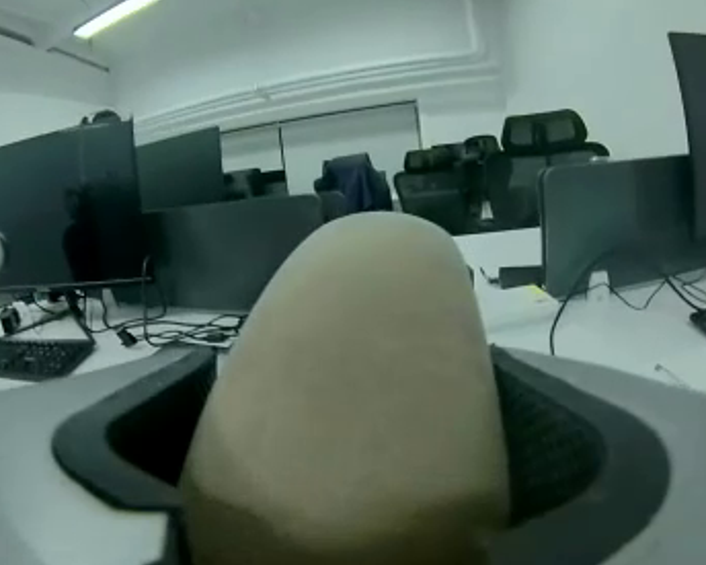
Of the pair the point at <497, 136> and the point at <173, 175>, the one farther out is the point at <497, 136>.
The depth of the point at <520, 79> exceeds that of the point at <507, 130> by 112.7 cm.
The range from the camera to the point at <109, 340> is 57.4 cm.
